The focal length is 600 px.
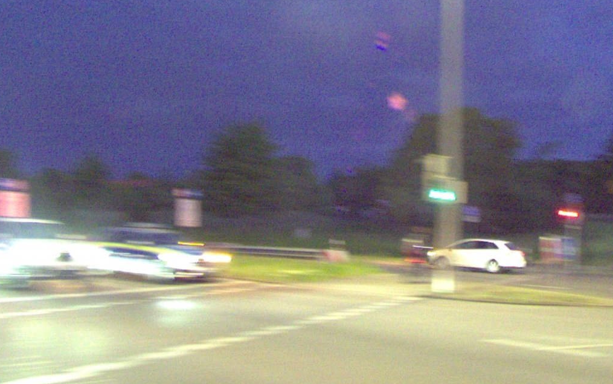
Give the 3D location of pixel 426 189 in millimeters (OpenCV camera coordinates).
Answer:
(3078, -47, 15400)

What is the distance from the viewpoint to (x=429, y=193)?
15.3 metres

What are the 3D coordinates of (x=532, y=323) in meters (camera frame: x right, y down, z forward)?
(3.96, 2.20, 10.22)

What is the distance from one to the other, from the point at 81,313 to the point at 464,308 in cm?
735

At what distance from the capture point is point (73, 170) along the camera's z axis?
6221 cm

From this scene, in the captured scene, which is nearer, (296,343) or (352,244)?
(296,343)

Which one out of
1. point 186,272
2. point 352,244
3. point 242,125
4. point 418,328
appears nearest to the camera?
point 418,328

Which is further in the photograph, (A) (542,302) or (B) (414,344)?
(A) (542,302)

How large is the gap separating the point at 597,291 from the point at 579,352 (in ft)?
33.0

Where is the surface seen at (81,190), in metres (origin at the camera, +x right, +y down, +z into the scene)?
(-23.19, -0.05, 62.86)

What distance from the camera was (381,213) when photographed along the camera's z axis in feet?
176

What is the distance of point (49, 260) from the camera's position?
13.9 meters

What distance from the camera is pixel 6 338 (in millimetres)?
7723

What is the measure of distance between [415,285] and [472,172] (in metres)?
29.4

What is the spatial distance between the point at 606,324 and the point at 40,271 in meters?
11.9

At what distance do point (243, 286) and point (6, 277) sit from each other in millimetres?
5591

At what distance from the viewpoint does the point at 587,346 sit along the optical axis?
8139 millimetres

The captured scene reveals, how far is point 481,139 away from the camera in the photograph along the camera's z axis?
43321 mm

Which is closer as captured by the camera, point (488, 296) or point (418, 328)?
point (418, 328)

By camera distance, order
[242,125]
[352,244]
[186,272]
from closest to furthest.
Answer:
[186,272] → [352,244] → [242,125]

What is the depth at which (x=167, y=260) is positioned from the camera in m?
16.3

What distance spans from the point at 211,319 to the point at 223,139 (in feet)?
126

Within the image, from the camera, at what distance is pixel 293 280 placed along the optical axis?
1734cm
